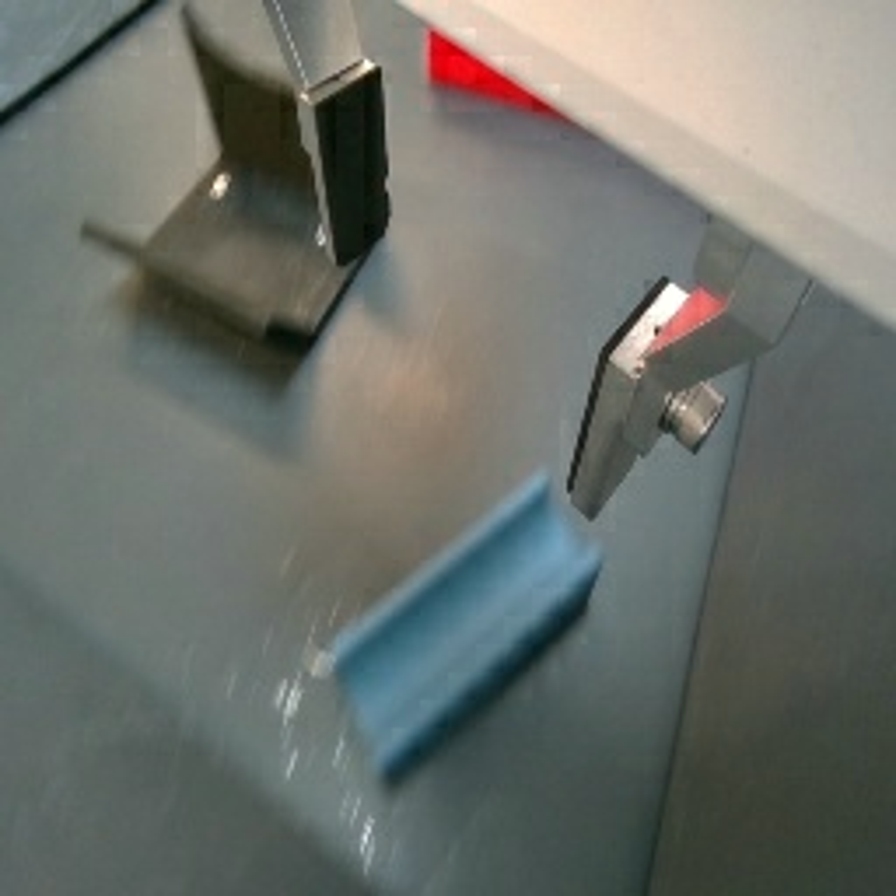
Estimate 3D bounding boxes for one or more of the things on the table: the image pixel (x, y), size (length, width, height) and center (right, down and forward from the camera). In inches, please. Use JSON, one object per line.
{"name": "blue plastic block", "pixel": [488, 603], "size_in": [4.0, 1.6, 0.9], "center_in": [0.4, 2.0, 8.3]}

